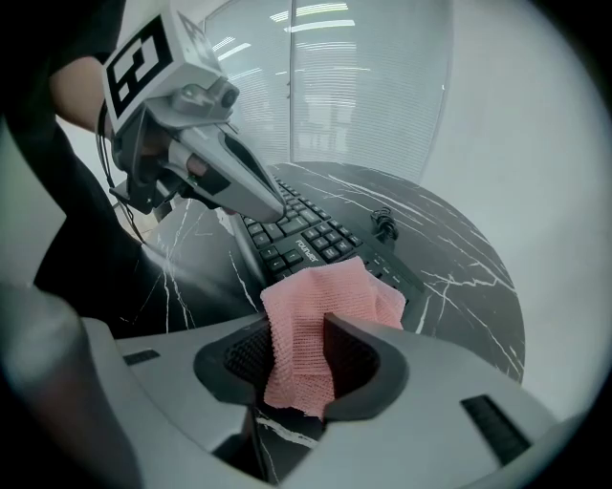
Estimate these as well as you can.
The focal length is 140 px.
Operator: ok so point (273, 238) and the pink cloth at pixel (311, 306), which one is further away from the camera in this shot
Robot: That would be point (273, 238).
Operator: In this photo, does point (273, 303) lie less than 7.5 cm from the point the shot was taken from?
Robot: no
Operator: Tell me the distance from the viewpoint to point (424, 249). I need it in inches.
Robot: I'd estimate 7.6 in.
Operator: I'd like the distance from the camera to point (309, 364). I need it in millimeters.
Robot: Roughly 93 mm.
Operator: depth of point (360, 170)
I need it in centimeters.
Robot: It's roughly 46.9 cm from the lens.
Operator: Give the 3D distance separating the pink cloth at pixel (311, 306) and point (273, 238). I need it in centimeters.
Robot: Looks like 9.6 cm.
